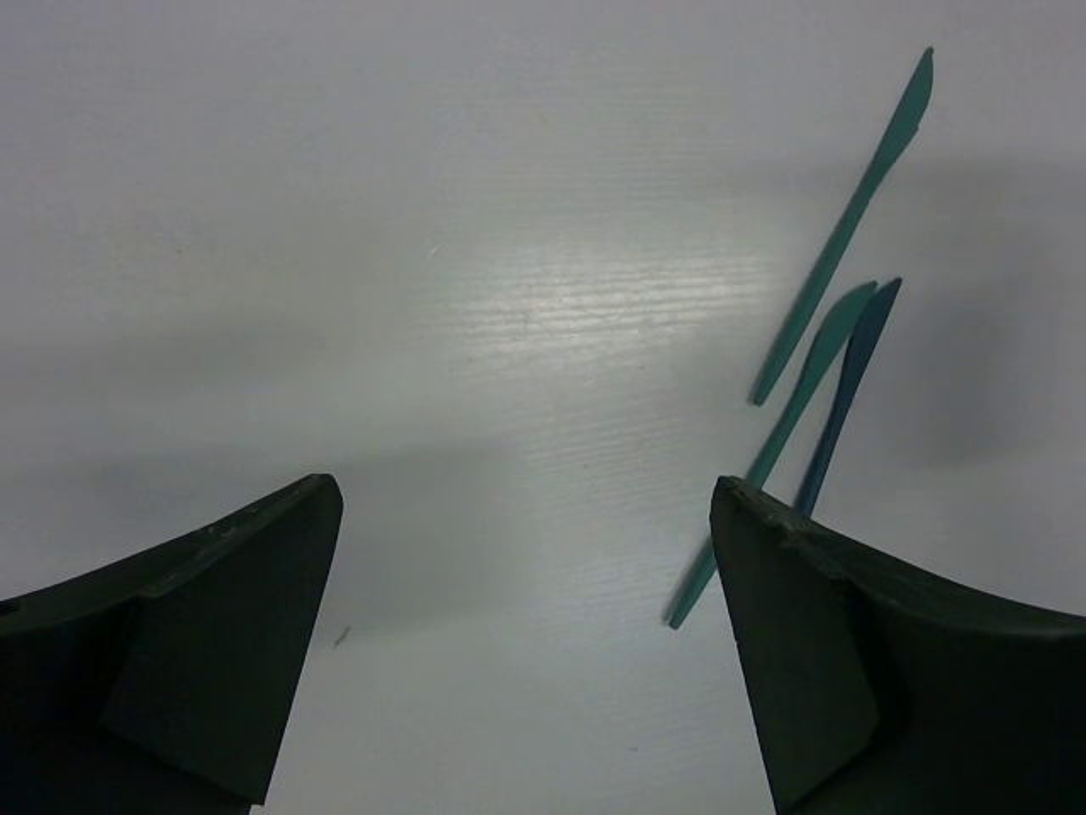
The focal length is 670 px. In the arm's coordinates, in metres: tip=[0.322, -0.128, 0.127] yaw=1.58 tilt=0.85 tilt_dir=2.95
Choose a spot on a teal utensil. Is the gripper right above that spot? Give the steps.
Teal utensil: pixel (903, 126)
Where the gripper would land: (464, 439)
Offset right in the picture ≈ 0.206 m
Offset up in the picture ≈ 0.143 m
Picture right, in the arm's axes = (cos(yaw), sin(yaw)) = (cos(1.58), sin(1.58)) = (-0.009, 1.000)
Picture up, in the arm's axes = (-sin(yaw), cos(yaw)) = (-1.000, -0.009)
Move = offset right × picture right + offset up × picture up = 0.206 × (-0.009, 1.000) + 0.143 × (-1.000, -0.009) = (-0.145, 0.205) m
Target = tip + move = (0.322, -0.128) + (-0.145, 0.205) = (0.177, 0.077) m
Distance to move = √((-0.145)² + 0.205²) = 0.251 m
Lined up (within 0.02 m)? 0.251 ≥ 0.02, so no
